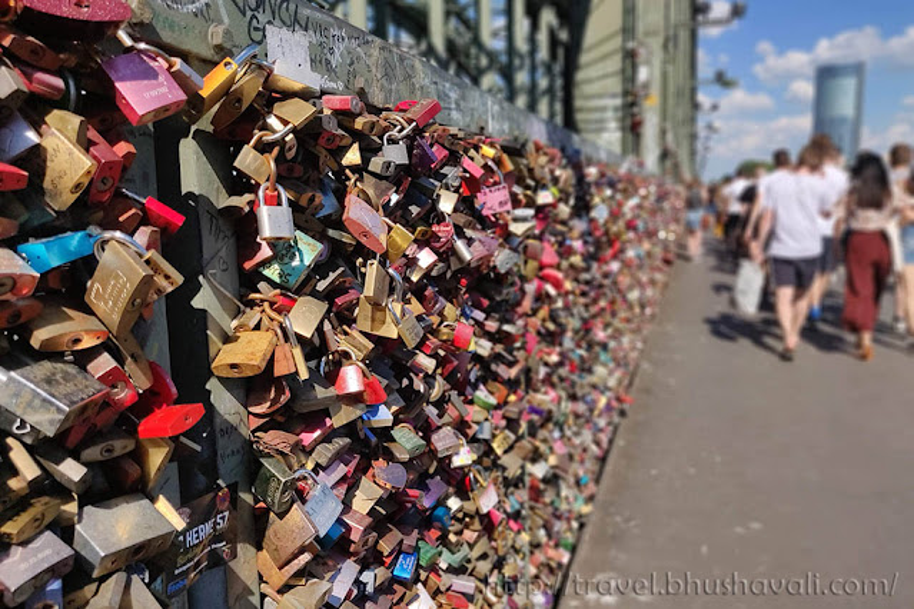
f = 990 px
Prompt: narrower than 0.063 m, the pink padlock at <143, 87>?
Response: Yes.

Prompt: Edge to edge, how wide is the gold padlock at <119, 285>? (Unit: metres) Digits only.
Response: 0.033

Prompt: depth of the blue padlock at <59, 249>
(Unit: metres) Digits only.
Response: 0.478

